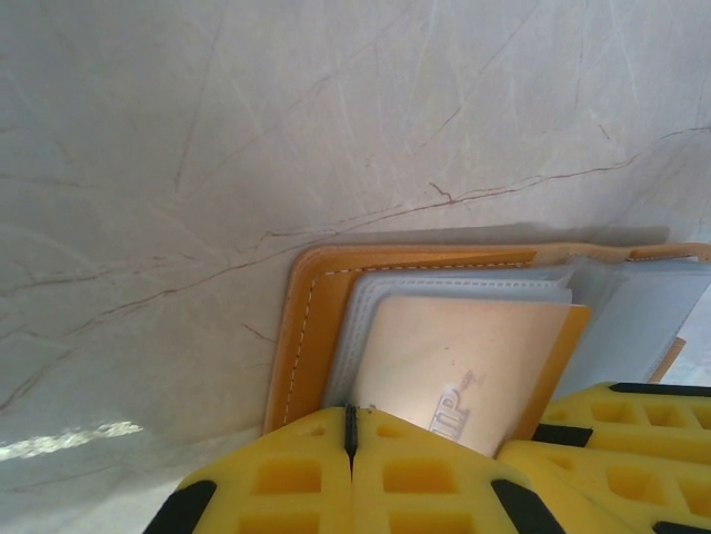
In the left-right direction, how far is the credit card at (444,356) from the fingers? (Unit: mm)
Close to 20 mm right.
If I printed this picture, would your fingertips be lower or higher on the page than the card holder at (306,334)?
In the picture, the fingertips appear lower than the card holder at (306,334).
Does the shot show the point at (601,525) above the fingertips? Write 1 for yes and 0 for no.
0.
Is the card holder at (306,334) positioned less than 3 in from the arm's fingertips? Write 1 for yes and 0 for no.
1
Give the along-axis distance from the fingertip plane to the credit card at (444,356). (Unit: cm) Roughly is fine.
I'd say 1 cm.
